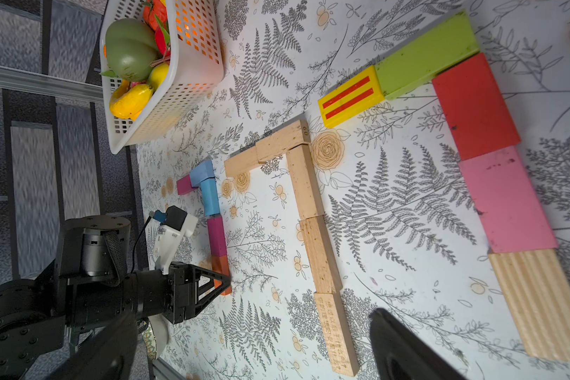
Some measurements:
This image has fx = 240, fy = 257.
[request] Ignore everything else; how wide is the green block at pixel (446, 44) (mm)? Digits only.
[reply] 31
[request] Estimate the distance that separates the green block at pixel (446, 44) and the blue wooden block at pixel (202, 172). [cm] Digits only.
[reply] 34.9
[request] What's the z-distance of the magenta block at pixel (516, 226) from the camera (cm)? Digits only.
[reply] 15.1
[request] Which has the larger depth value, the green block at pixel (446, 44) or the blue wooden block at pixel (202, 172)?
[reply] blue wooden block
